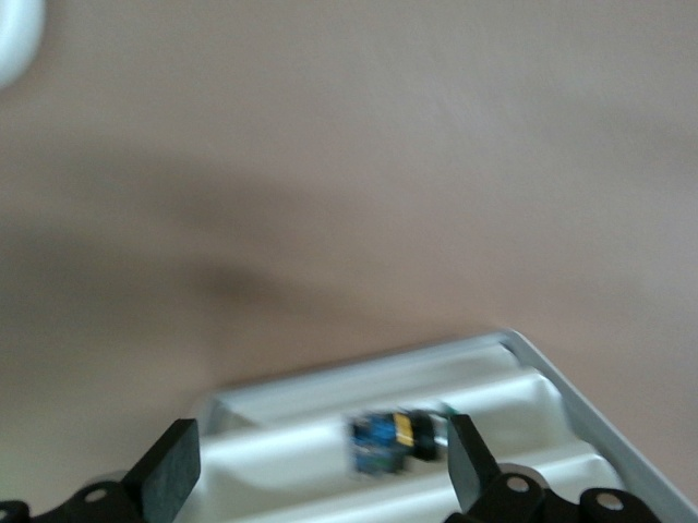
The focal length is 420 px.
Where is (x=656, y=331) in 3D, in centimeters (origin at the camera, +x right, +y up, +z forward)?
(28.3, -6.1, 39.1)

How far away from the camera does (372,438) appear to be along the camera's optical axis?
28.0 centimetres

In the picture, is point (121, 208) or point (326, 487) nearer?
point (326, 487)

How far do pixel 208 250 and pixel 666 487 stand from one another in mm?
327

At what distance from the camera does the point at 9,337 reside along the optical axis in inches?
14.17

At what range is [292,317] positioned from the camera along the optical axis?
14.51 inches

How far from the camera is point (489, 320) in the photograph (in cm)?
37.9

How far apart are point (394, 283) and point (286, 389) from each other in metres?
0.134

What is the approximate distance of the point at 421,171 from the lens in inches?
13.13

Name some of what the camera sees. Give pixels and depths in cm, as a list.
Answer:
- cabinet (524,376): 29.2 cm

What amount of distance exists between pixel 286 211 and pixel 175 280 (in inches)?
4.37

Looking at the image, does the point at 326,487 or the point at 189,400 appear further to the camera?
the point at 189,400

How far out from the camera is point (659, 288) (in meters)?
0.376

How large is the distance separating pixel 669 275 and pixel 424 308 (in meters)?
0.220

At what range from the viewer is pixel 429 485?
245 millimetres

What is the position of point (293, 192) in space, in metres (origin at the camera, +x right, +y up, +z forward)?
(-0.046, 0.058, 0.334)

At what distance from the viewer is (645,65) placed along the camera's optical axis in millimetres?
316

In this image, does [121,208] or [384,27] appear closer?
[384,27]
